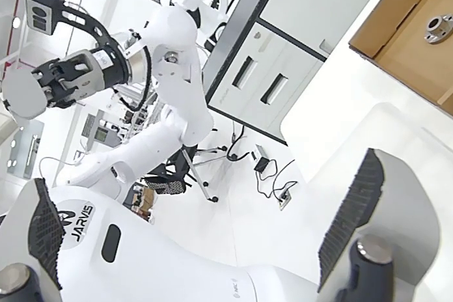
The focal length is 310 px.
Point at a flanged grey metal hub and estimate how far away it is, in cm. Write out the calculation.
Location: (440, 26)
Edges: (427, 40), (452, 15)
Size in the image = sqrt((452 - 427)^2 + (40 - 15)^2) = 35 px
Real size ≈ 5.7 cm
Distance = focal length * real size / size in the image = 310 * 5.7 / 35 = 50.5 cm
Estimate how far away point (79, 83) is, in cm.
40.9
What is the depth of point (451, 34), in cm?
50.6
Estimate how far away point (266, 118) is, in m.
1.168
